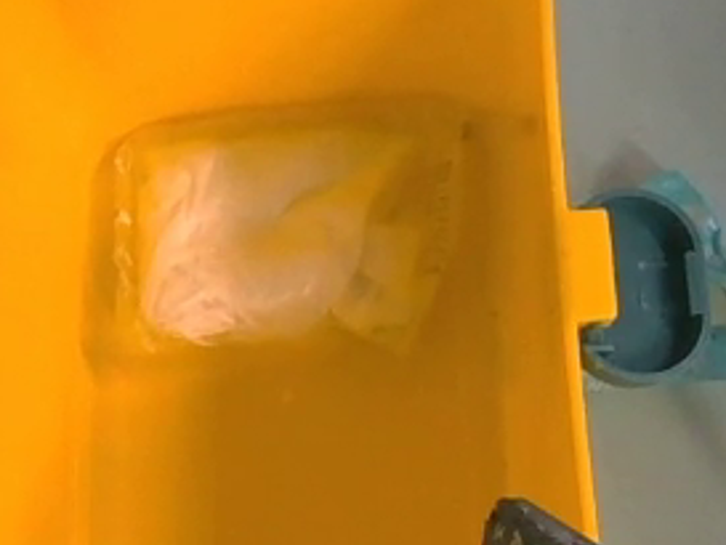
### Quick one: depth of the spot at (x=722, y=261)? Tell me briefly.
The estimated depth of the spot at (x=722, y=261) from the camera is 0.398 m.

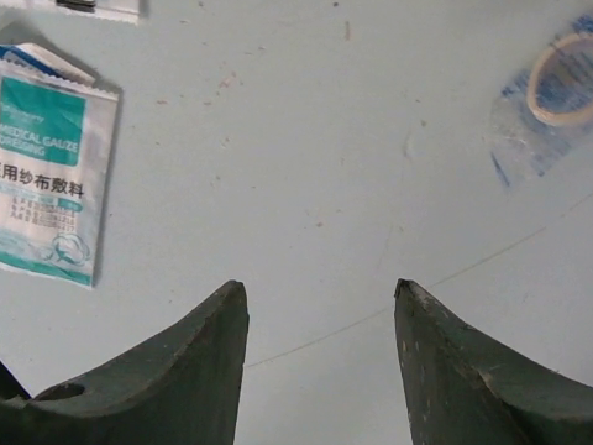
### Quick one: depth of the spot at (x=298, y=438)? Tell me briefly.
The estimated depth of the spot at (x=298, y=438) from the camera is 0.293 m.

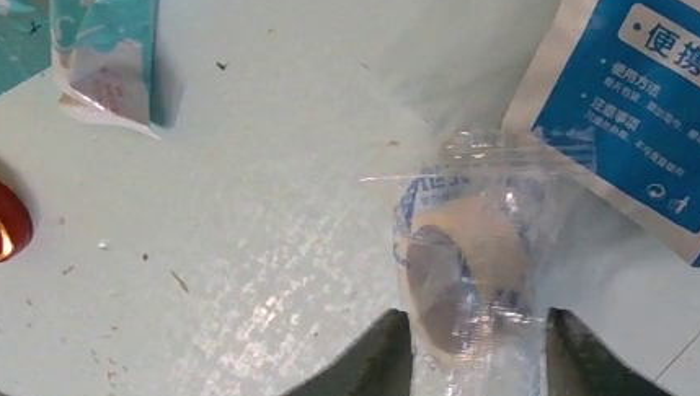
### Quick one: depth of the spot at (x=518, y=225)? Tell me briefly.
The estimated depth of the spot at (x=518, y=225) from the camera is 0.135 m.

